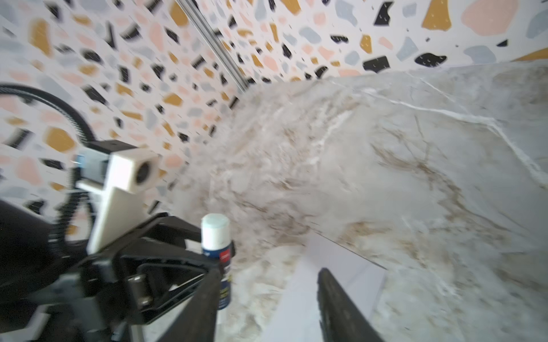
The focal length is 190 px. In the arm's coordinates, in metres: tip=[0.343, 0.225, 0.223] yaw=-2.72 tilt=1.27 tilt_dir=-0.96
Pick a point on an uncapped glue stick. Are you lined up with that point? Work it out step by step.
Uncapped glue stick: pixel (216, 242)
Where the gripper would land if lowered vertically: (359, 325)
Gap right in the picture ≈ -0.065 m
Gap up in the picture ≈ 0.041 m
Picture right, in the arm's axes = (cos(yaw), sin(yaw)) = (cos(-2.72), sin(-2.72)) = (-0.912, -0.409)
Picture up, in the arm's axes = (-sin(yaw), cos(yaw)) = (0.409, -0.912)
Move = gap right · picture right + gap up · picture up = -0.065 · (-0.912, -0.409) + 0.041 · (0.409, -0.912) = (0.076, -0.011) m
Goal = tip + move = (0.343, 0.225) + (0.076, -0.011) = (0.419, 0.214) m
Length of the move = √(0.076² + (-0.011)²) = 0.077 m
Lined up (within 0.02 m)? 0.077 ≥ 0.02, so no
